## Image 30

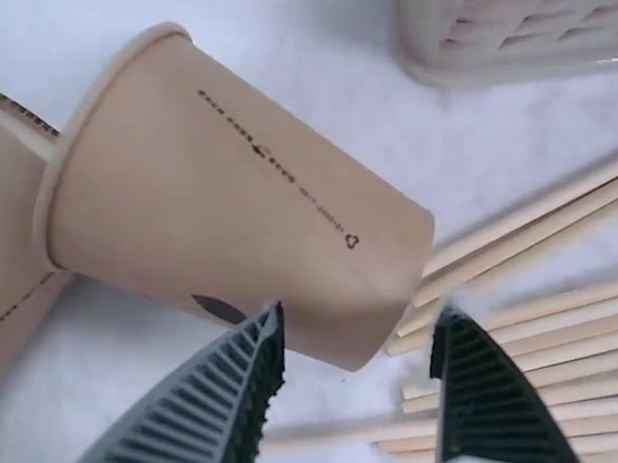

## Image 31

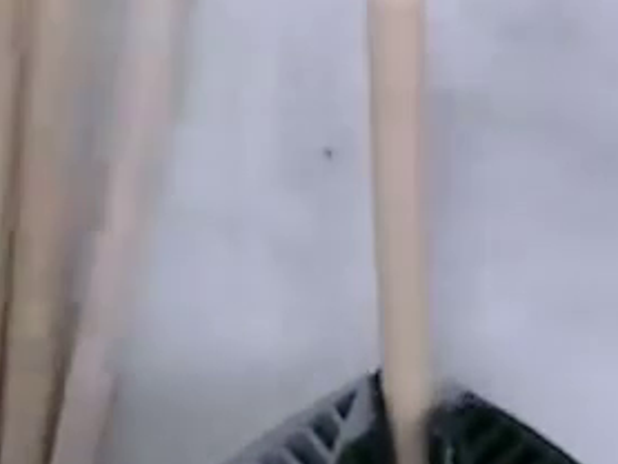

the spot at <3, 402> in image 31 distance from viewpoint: 141 mm
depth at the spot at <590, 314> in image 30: 169 mm
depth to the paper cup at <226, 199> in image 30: 119 mm
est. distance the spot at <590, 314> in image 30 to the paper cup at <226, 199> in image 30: 130 mm
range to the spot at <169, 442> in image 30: 85 mm
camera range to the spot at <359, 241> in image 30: 127 mm
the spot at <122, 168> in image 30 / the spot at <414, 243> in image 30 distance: 75 mm
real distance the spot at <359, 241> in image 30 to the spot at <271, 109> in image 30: 41 mm
